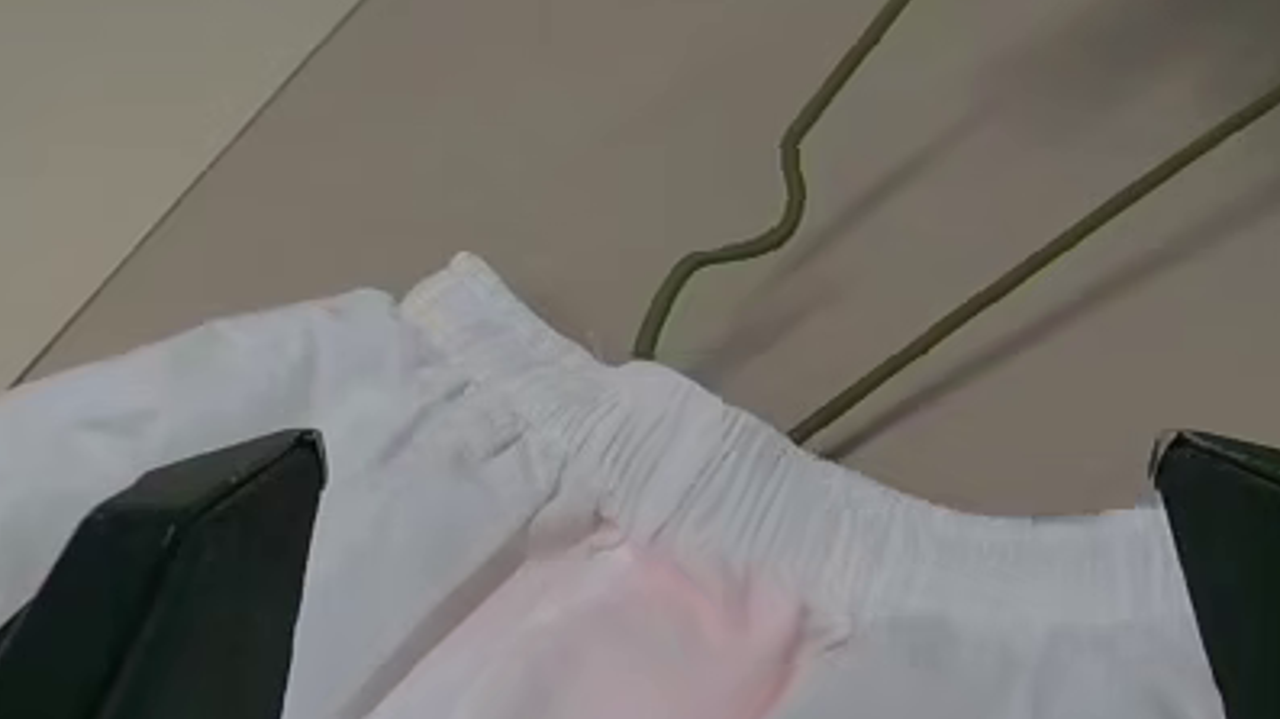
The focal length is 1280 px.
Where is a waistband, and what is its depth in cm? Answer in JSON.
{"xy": [701, 485], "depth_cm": 27.5}
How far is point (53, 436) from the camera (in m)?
0.332
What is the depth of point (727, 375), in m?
0.316
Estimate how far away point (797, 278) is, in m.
0.340
